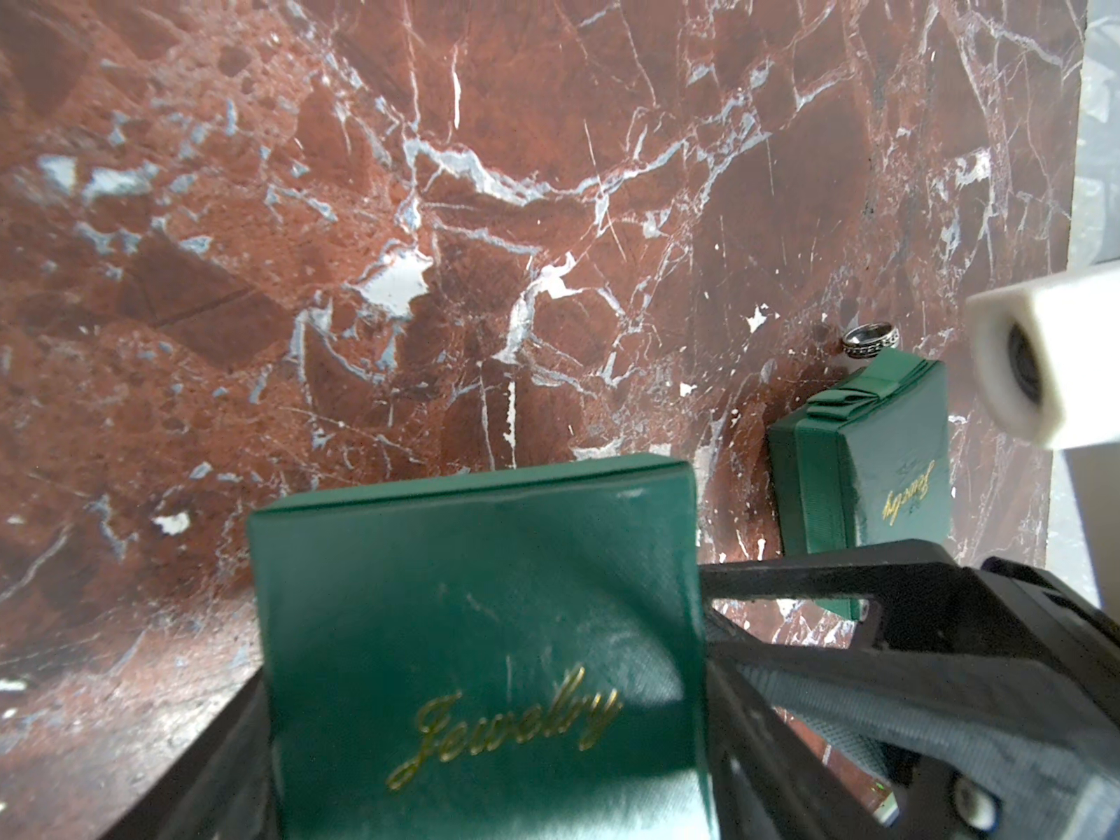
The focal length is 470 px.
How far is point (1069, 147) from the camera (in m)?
0.369
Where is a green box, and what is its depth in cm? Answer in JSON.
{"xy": [491, 602], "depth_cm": 8.6}
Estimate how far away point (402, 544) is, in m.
0.084
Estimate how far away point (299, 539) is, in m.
0.083
